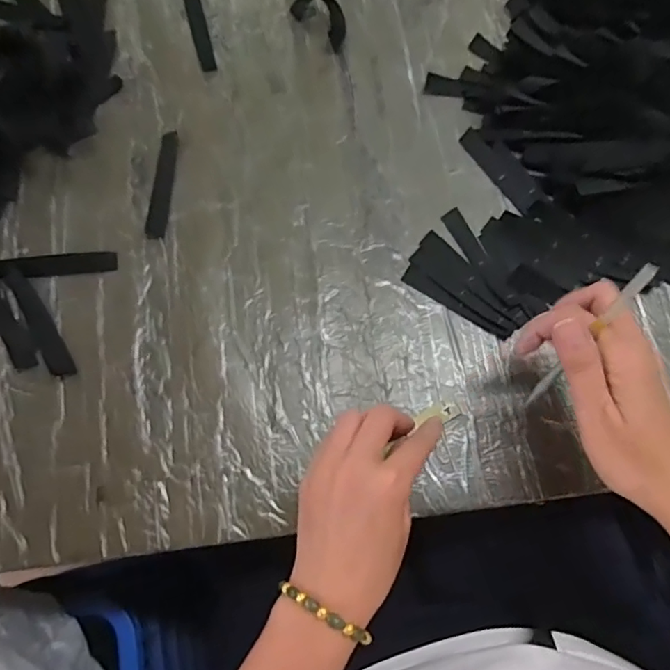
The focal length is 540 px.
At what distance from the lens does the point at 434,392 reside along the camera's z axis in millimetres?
386

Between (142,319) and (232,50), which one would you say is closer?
(142,319)

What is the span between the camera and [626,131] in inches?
16.48

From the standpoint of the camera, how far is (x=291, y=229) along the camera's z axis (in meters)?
0.424

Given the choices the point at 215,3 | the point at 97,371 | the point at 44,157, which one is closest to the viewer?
the point at 97,371

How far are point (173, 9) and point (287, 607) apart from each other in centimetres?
48.8

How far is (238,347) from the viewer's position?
396mm

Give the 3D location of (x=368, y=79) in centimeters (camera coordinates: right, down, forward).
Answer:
(2.9, -21.8, 46.6)

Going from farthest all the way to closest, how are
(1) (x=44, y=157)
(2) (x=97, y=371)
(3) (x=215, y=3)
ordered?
(3) (x=215, y=3), (1) (x=44, y=157), (2) (x=97, y=371)

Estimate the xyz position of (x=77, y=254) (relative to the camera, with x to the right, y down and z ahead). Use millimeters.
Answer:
(-195, -60, 416)

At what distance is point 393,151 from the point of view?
1.473ft

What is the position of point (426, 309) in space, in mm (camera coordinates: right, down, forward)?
(70, -19, 405)

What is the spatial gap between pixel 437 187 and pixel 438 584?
341mm

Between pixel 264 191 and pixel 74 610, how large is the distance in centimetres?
42.3

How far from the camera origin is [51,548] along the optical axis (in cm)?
35.2

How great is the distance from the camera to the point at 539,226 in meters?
0.417

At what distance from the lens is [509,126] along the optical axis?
43.4 cm

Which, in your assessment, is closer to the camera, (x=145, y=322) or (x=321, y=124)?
(x=145, y=322)

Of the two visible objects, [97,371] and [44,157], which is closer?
[97,371]

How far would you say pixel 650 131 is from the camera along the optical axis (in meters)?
0.415

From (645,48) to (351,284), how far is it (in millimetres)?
305

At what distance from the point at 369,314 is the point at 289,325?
60mm

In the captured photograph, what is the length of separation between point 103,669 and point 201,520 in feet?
0.867
